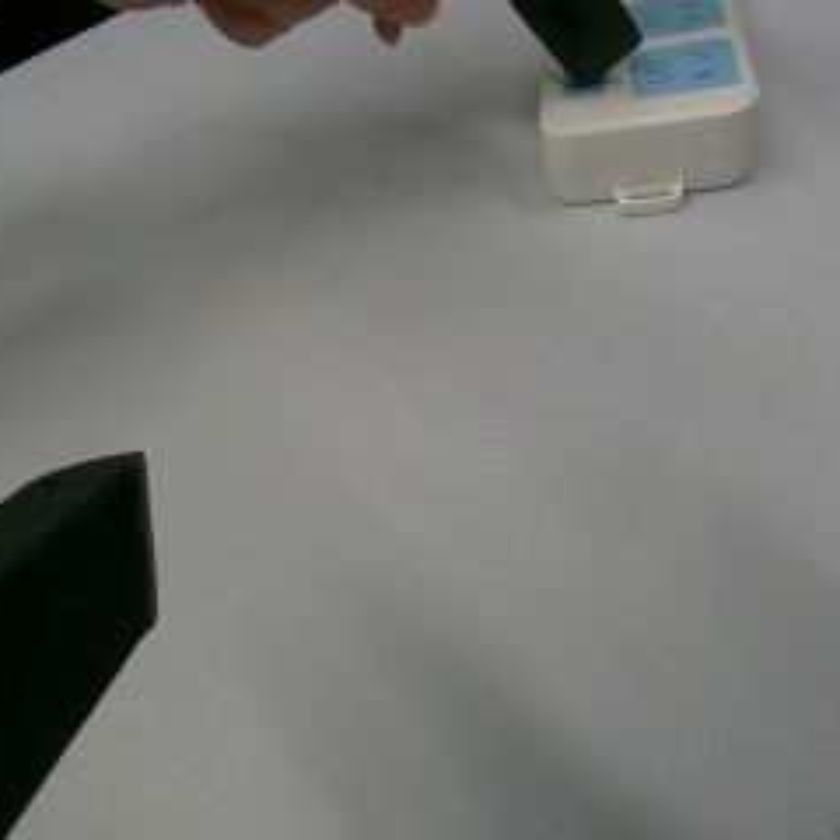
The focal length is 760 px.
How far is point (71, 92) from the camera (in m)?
0.46
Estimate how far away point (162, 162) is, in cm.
36.7
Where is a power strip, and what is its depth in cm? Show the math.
Location: (645, 131)
Opposite edges: (540, 108), (754, 108)
Size in pixels = 754 - 540 = 214 px
True size ≈ 6.8 cm
Depth = focal length * true size / size in pixels = 760 * 6.8 / 214 = 24.1 cm
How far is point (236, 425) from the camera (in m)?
0.24
